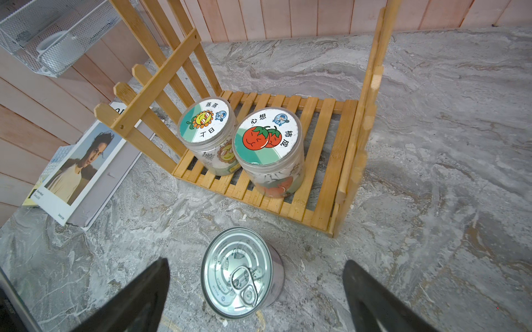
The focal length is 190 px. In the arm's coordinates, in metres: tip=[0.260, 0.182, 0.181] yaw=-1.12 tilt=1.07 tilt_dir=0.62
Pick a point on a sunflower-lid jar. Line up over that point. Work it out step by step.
Sunflower-lid jar: at (204, 121)
Where the gripper would land: (295, 284)
Offset right in the image ≈ -0.091 m
Offset up in the image ≈ 0.175 m
Image right, in the arm's axes = (cos(yaw), sin(yaw)) = (cos(-1.12), sin(-1.12)) = (0.436, -0.900)
Image up, in the arm's axes = (-sin(yaw), cos(yaw)) = (0.900, 0.436)
Move = offset right * image right + offset up * image up = -0.091 * (0.436, -0.900) + 0.175 * (0.900, 0.436) = (0.118, 0.158) m
New position = tip + move = (0.260, 0.182) + (0.118, 0.158) = (0.378, 0.340) m
Distance to move = sqrt(0.118^2 + 0.158^2) = 0.197 m
Already lined up (within 0.02 m)? 0.197 >= 0.02, so no
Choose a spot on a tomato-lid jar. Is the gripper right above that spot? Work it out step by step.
Tomato-lid jar: at (266, 133)
Where the gripper would land: (295, 284)
Offset right in the image ≈ -0.006 m
Offset up in the image ≈ 0.136 m
Image right, in the arm's axes = (cos(yaw), sin(yaw)) = (cos(-1.12), sin(-1.12)) = (0.436, -0.900)
Image up, in the arm's axes = (-sin(yaw), cos(yaw)) = (0.900, 0.436)
Move = offset right * image right + offset up * image up = -0.006 * (0.436, -0.900) + 0.136 * (0.900, 0.436) = (0.120, 0.065) m
New position = tip + move = (0.260, 0.182) + (0.120, 0.065) = (0.380, 0.247) m
Distance to move = sqrt(0.120^2 + 0.065^2) = 0.136 m
Lined up (within 0.02 m)? 0.136 >= 0.02, so no
